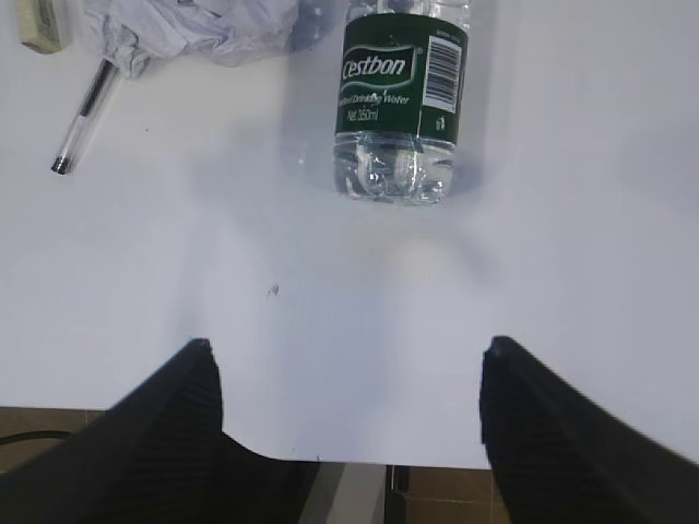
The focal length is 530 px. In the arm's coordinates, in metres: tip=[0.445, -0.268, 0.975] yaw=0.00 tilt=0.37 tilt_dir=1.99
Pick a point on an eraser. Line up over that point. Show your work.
Eraser: pixel (38, 23)
Where the gripper would land: (390, 257)
Gap right in the picture: about -0.201 m
Gap up in the picture: about 0.133 m
Picture right, in the arm's axes = (cos(yaw), sin(yaw)) = (cos(0.00), sin(0.00)) = (1.000, 0.000)
Picture up, in the arm's axes = (-sin(yaw), cos(yaw)) = (0.000, 1.000)
Move = gap right * picture right + gap up * picture up = -0.201 * (1.000, 0.000) + 0.133 * (0.000, 1.000) = (-0.201, 0.133) m
Goal = tip + move = (0.445, -0.268) + (-0.201, 0.133) = (0.244, -0.135) m
Distance to move = sqrt((-0.201)^2 + 0.133^2) = 0.241 m
Already lined up (within 0.02 m)? 0.241 >= 0.02, so no
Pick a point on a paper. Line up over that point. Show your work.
Paper: pixel (197, 27)
Where the gripper would land: (390, 257)
Gap right in the picture: about -0.095 m
Gap up in the picture: about 0.119 m
Picture right, in the arm's axes = (cos(yaw), sin(yaw)) = (cos(0.00), sin(0.00)) = (1.000, 0.000)
Picture up, in the arm's axes = (-sin(yaw), cos(yaw)) = (0.000, 1.000)
Move = gap right * picture right + gap up * picture up = -0.095 * (1.000, 0.000) + 0.119 * (0.000, 1.000) = (-0.095, 0.119) m
Goal = tip + move = (0.445, -0.268) + (-0.095, 0.119) = (0.350, -0.149) m
Distance to move = sqrt((-0.095)^2 + 0.119^2) = 0.152 m
Already lined up (within 0.02 m)? 0.152 >= 0.02, so no
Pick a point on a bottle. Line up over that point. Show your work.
Bottle: pixel (399, 98)
Where the gripper would land: (390, 257)
Gap right in the picture: about 0.007 m
Gap up in the picture: about 0.079 m
Picture right, in the arm's axes = (cos(yaw), sin(yaw)) = (cos(0.00), sin(0.00)) = (1.000, 0.000)
Picture up, in the arm's axes = (-sin(yaw), cos(yaw)) = (0.000, 1.000)
Move = gap right * picture right + gap up * picture up = 0.007 * (1.000, 0.000) + 0.079 * (0.000, 1.000) = (0.007, 0.079) m
Goal = tip + move = (0.445, -0.268) + (0.007, 0.079) = (0.452, -0.189) m
Distance to move = sqrt(0.007^2 + 0.079^2) = 0.079 m
Already lined up (within 0.02 m)? 0.079 >= 0.02, so no
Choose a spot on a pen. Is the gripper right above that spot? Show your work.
Pen: pixel (85, 121)
Where the gripper would land: (390, 257)
Gap right in the picture: about -0.183 m
Gap up in the picture: about 0.079 m
Picture right, in the arm's axes = (cos(yaw), sin(yaw)) = (cos(0.00), sin(0.00)) = (1.000, 0.000)
Picture up, in the arm's axes = (-sin(yaw), cos(yaw)) = (0.000, 1.000)
Move = gap right * picture right + gap up * picture up = -0.183 * (1.000, 0.000) + 0.079 * (0.000, 1.000) = (-0.183, 0.079) m
Goal = tip + move = (0.445, -0.268) + (-0.183, 0.079) = (0.262, -0.189) m
Distance to move = sqrt((-0.183)^2 + 0.079^2) = 0.199 m
Lined up (within 0.02 m)? 0.199 >= 0.02, so no
